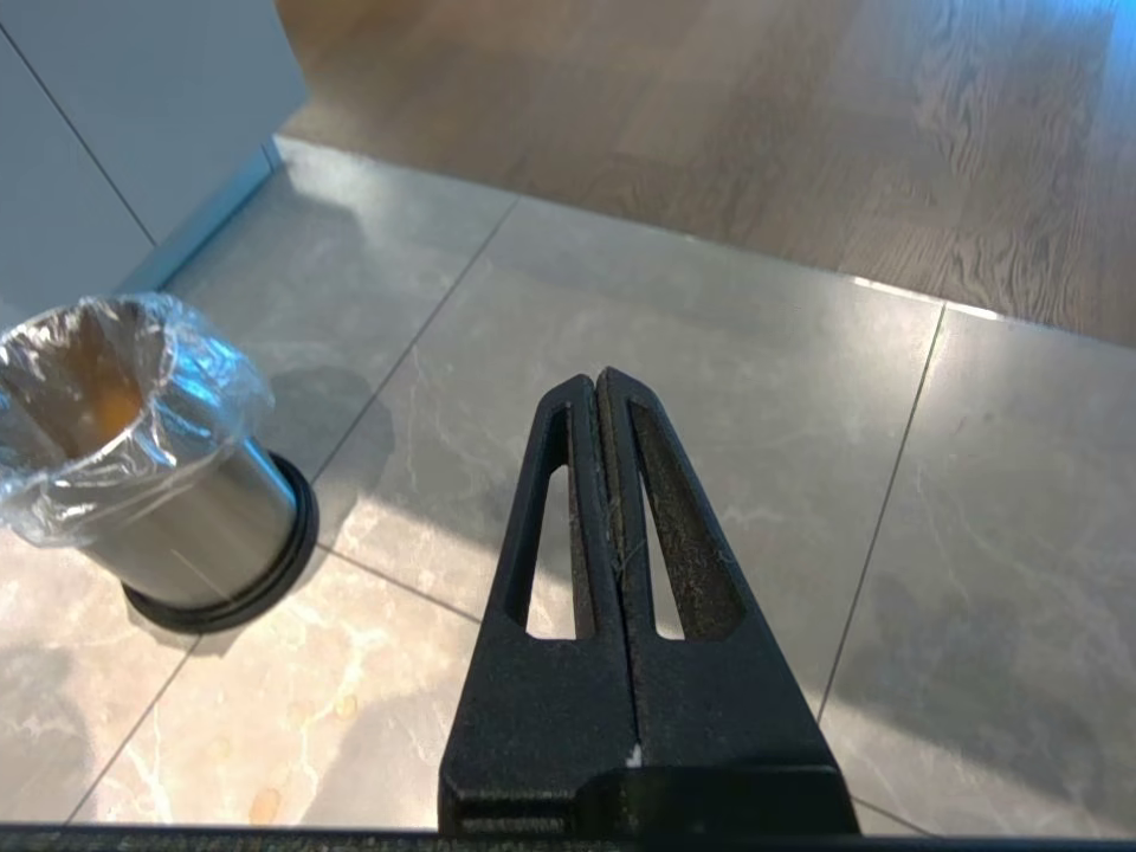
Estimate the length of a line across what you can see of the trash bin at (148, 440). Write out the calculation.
Real span ≈ 22.3 cm
Endpoints: (89, 554), (210, 324)
Apparent span = √((210 − 89)² + (554 − 324)²) = 260 px
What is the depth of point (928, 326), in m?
0.890
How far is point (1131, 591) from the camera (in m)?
0.707
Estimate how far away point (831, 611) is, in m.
0.730
